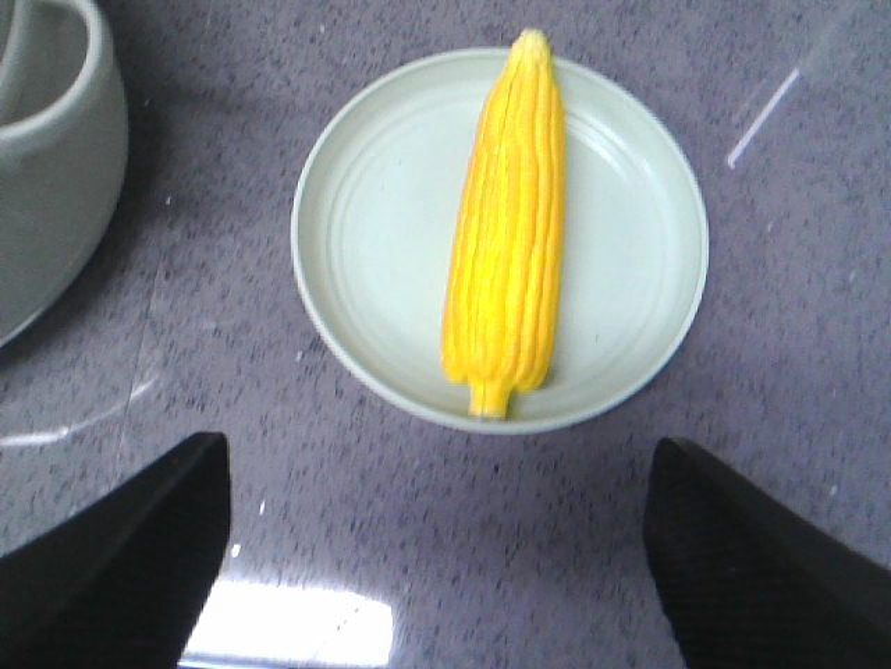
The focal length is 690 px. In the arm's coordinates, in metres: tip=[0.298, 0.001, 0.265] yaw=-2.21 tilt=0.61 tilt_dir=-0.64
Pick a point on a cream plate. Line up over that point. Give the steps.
Cream plate: pixel (382, 180)
Going straight down, the gripper lands at: (432, 486)
Gap right in the picture ≈ -0.029 m
Gap up in the picture ≈ 0.151 m
Picture right, in the arm's axes = (cos(yaw), sin(yaw)) = (cos(-2.21), sin(-2.21)) = (-0.597, -0.803)
Picture up, in the arm's axes = (-sin(yaw), cos(yaw)) = (0.803, -0.597)
Move = gap right · picture right + gap up · picture up = -0.029 · (-0.597, -0.803) + 0.151 · (0.803, -0.597) = (0.139, -0.067) m
New position = tip + move = (0.298, 0.001) + (0.139, -0.067) = (0.437, -0.066) m
Length of the move = √(0.139² + (-0.067)²) = 0.154 m
Already lined up (within 0.02 m)? 0.154 ≥ 0.02, so no
